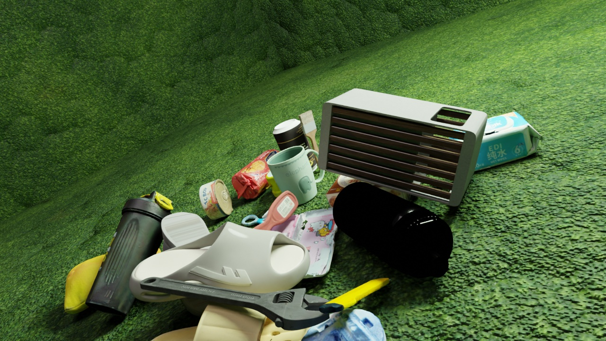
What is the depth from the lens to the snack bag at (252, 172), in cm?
106.8
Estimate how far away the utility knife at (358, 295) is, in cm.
49.3
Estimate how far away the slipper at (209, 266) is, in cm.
61.1
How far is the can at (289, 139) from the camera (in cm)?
104.3
